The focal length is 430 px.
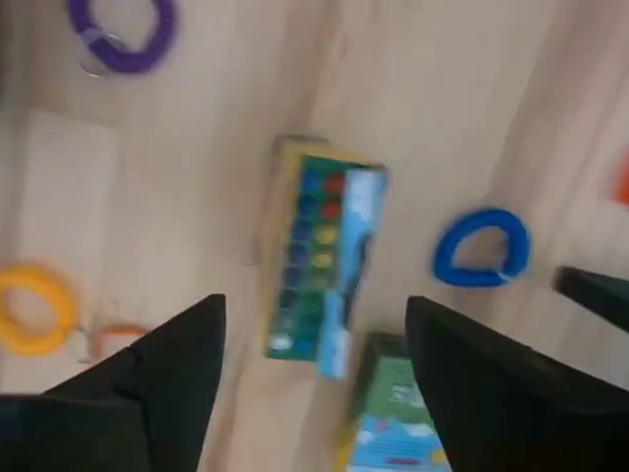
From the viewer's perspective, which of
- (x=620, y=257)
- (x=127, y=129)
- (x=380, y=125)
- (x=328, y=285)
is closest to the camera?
(x=328, y=285)

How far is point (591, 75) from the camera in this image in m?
0.240

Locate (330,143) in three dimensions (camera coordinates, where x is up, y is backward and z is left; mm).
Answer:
(49, -227, -8)

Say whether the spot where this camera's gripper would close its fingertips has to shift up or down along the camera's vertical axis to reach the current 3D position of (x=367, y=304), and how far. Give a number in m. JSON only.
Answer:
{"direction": "down", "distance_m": 0.022}

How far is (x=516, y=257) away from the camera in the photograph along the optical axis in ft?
0.833

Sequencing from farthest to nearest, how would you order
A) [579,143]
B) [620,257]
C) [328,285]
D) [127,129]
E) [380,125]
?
1. [620,257]
2. [579,143]
3. [380,125]
4. [127,129]
5. [328,285]

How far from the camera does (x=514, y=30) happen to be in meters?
0.226

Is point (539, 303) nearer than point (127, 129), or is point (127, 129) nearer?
point (127, 129)

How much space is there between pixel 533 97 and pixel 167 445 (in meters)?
0.248

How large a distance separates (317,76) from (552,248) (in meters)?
0.174

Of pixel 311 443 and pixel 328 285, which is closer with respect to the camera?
pixel 328 285

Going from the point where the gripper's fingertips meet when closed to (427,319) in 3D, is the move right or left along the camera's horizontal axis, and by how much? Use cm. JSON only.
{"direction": "right", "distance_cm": 2.2}

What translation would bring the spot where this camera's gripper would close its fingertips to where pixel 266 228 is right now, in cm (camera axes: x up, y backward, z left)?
(2.3, -12.4, 2.9)

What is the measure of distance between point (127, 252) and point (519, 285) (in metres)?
0.233

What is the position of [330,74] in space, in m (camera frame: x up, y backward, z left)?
(0.082, -0.217, -0.008)

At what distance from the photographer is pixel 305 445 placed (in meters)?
0.278

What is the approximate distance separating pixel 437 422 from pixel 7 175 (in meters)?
0.227

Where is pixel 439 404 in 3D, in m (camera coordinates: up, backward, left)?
(-0.035, -0.089, -0.026)

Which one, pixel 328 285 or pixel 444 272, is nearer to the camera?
pixel 328 285

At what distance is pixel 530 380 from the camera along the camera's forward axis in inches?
2.58

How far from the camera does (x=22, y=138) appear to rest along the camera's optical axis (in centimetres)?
20.1

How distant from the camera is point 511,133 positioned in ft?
0.792

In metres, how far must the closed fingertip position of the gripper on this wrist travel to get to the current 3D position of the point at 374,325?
0.159

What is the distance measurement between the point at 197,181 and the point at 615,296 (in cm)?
22.6

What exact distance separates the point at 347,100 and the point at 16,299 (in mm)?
210

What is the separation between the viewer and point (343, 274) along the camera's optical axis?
13.5 centimetres

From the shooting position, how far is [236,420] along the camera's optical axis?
10.43 inches
